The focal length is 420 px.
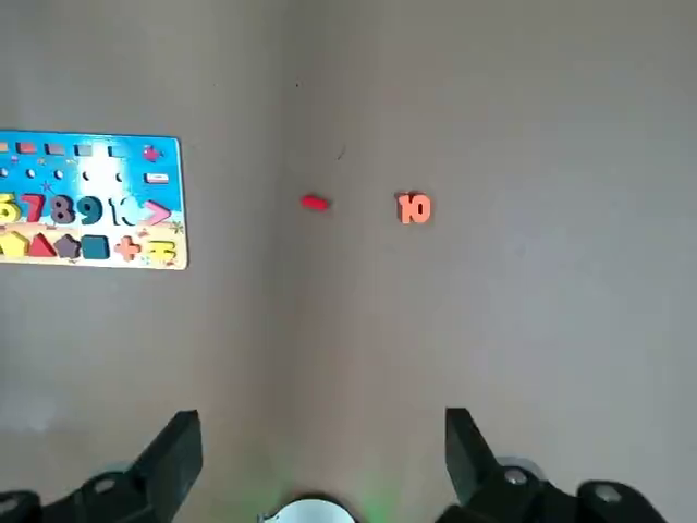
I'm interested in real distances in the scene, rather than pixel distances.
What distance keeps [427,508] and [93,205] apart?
696 mm

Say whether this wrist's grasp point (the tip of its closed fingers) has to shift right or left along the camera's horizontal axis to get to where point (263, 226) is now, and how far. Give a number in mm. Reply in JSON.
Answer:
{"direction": "left", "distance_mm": 109}

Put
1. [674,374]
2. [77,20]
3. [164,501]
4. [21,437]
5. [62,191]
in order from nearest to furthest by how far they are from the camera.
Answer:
[164,501], [77,20], [62,191], [674,374], [21,437]

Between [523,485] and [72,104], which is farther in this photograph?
[72,104]

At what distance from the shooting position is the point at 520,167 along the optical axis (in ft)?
1.77

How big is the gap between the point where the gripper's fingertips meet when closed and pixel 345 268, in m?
0.43

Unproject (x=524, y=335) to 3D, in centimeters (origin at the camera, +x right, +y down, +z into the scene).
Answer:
(25.1, 10.3, 60.5)

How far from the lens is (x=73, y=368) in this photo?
646mm

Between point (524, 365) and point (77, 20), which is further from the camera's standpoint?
point (524, 365)

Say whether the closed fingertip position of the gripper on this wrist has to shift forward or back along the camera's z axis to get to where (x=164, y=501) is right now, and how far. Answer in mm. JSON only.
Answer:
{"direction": "back", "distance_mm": 40}

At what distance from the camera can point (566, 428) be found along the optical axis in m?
0.65

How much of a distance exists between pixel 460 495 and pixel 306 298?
48.4 centimetres

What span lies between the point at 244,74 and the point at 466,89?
0.28 metres

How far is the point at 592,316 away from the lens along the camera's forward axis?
1.945ft

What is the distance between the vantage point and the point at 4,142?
54.8 cm

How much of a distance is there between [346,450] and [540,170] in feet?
1.66

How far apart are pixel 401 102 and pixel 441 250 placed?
19.8cm

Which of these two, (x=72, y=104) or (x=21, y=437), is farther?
(x=21, y=437)

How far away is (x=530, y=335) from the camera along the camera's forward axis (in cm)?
60.4

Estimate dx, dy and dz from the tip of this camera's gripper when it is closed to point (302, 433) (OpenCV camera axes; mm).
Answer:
(-67, 214, 509)

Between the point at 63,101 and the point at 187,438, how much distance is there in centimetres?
57.8

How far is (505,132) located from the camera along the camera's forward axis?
0.53 m

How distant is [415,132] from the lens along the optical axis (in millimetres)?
531

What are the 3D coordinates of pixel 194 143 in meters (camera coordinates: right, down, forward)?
(-0.202, -0.156, 0.545)

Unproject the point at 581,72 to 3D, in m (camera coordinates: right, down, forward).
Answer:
(0.279, -0.231, 0.504)

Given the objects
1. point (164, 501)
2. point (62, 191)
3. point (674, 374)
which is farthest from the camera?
point (674, 374)

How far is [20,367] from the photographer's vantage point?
648 millimetres
